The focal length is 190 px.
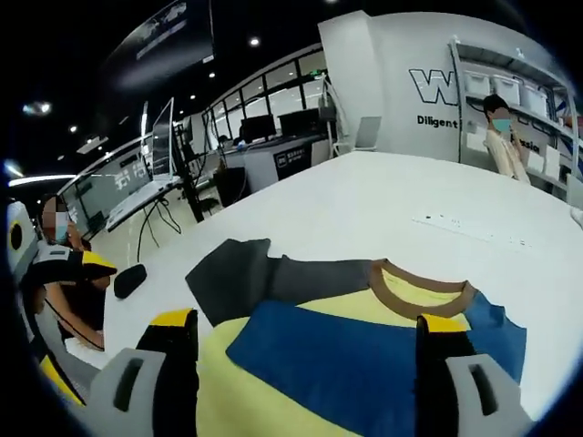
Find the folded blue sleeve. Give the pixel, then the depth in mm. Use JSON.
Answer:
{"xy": [328, 350], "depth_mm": 149}

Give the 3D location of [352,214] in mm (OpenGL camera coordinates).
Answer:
(100, 27, -369)

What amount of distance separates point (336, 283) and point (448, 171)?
63.4 centimetres

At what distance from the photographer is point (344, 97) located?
1964 millimetres

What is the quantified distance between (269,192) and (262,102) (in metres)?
4.240

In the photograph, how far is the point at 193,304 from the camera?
0.743 feet

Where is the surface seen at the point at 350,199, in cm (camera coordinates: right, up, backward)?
(11.0, 6.5, -42.7)

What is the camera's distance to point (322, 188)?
51.9cm

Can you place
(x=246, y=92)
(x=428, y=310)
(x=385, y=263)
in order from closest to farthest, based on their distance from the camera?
(x=428, y=310) < (x=385, y=263) < (x=246, y=92)

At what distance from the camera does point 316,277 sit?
0.786 feet

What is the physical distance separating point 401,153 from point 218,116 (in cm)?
537.3

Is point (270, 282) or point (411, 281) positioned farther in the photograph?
point (270, 282)

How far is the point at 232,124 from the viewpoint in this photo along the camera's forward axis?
462.0cm

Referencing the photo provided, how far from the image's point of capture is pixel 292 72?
9.321 feet

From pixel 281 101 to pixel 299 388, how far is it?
4327 mm

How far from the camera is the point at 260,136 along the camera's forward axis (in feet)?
8.449

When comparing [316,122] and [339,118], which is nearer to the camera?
[339,118]

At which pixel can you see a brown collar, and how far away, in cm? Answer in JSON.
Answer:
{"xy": [423, 294], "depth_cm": 17.9}

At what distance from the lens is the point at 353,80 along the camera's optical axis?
1785 millimetres

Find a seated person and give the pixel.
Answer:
(80, 305)
